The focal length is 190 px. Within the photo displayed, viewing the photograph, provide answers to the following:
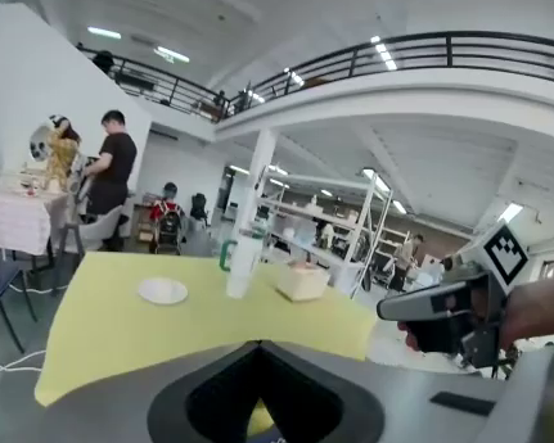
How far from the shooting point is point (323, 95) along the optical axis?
7.650 feet

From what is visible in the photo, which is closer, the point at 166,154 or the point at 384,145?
the point at 384,145

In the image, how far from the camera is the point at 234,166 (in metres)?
6.249

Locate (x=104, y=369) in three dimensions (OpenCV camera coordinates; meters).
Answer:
(-0.299, 0.254, 0.201)

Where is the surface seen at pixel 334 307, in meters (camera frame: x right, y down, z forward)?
(0.269, 0.383, 0.814)

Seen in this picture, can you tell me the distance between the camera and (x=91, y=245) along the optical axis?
3.617 feet

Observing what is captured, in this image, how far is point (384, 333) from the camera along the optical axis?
256.9 cm

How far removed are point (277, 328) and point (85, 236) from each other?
1.452 m

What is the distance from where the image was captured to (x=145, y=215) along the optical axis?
2.865 meters

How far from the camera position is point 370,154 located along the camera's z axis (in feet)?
11.969

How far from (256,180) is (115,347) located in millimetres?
3226

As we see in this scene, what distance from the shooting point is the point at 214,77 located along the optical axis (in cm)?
647.9

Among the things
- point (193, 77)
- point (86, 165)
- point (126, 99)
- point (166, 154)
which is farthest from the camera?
point (193, 77)

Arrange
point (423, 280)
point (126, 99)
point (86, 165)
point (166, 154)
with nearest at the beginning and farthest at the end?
point (86, 165) → point (126, 99) → point (423, 280) → point (166, 154)

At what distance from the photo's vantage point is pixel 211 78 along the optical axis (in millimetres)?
6623

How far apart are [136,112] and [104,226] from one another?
2.559 metres

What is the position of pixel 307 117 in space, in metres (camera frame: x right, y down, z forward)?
(0.447, -1.461, 2.608)

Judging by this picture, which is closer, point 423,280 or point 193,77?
point 423,280

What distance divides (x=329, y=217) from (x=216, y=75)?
740.4cm

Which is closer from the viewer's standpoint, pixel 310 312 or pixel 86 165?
pixel 310 312

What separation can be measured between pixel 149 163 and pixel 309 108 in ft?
15.022

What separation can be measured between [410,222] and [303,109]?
5.570 m

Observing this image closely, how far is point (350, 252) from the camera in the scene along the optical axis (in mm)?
1971
